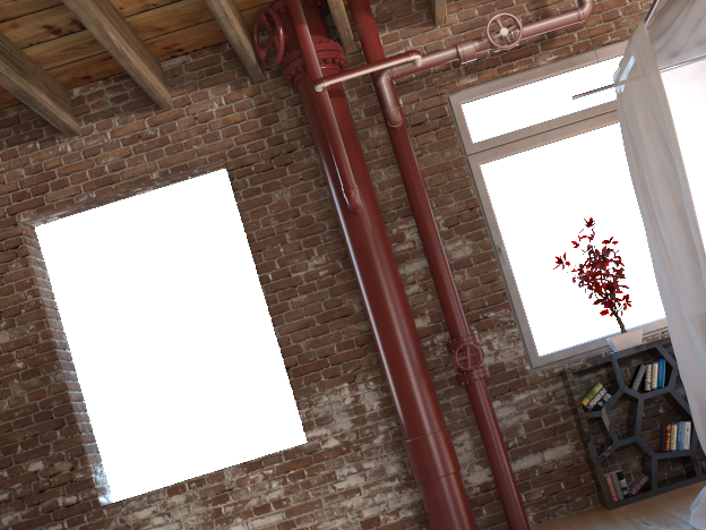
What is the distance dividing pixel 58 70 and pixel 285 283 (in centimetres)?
180

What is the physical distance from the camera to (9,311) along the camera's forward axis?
20.7 ft

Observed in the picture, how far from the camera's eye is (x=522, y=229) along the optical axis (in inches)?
241

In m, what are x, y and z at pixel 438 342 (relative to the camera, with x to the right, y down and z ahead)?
(0.52, 0.47, 6.00)

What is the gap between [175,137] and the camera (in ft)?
20.8

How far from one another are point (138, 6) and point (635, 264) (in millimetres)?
3216

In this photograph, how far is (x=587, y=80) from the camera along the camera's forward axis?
6209 millimetres

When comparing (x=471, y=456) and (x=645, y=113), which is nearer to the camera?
(x=645, y=113)

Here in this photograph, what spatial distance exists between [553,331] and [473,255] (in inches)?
26.8

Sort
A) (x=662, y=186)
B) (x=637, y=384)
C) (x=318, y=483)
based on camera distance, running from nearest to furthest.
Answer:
(x=662, y=186) → (x=637, y=384) → (x=318, y=483)

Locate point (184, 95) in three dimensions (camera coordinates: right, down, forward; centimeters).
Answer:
(-102, -103, 637)

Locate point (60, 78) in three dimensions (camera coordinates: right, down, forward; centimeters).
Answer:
(-173, -109, 627)

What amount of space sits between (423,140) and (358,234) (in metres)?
0.79

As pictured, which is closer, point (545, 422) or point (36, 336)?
point (545, 422)

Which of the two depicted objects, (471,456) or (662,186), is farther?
(471,456)

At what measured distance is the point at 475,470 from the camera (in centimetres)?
587

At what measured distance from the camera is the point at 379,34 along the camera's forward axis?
6.29 meters

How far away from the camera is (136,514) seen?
6.06m

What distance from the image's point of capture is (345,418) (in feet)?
19.7

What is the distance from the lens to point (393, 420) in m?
5.97

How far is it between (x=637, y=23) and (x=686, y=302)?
2443 mm

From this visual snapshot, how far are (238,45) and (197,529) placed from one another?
282 cm

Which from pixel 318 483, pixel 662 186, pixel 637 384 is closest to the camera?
pixel 662 186
